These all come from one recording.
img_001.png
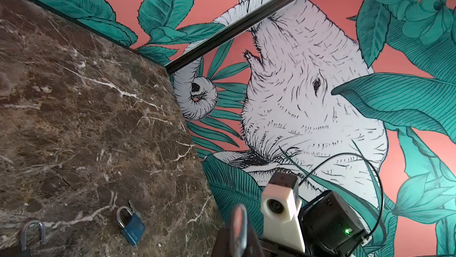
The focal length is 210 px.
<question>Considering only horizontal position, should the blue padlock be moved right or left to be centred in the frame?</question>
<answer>right</answer>
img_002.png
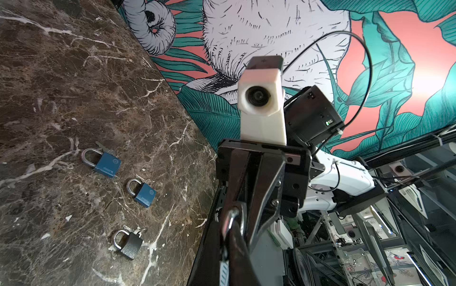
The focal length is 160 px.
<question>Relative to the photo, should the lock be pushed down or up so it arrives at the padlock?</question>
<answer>up</answer>
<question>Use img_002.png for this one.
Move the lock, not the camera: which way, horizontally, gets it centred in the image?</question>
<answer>right</answer>
